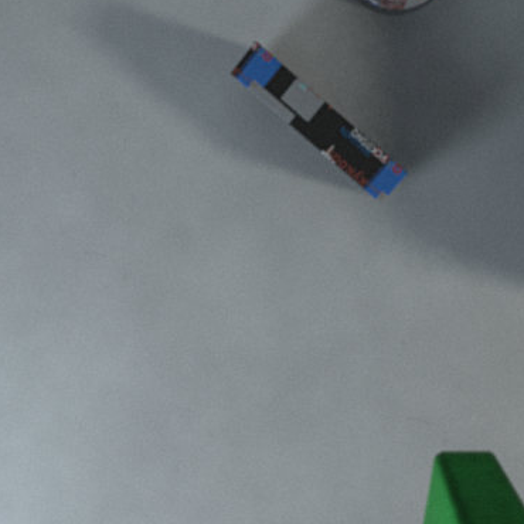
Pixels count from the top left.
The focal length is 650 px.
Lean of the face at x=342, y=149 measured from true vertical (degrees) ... 90°
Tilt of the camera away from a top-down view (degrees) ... 11°
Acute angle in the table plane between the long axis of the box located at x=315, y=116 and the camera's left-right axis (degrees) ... 40°
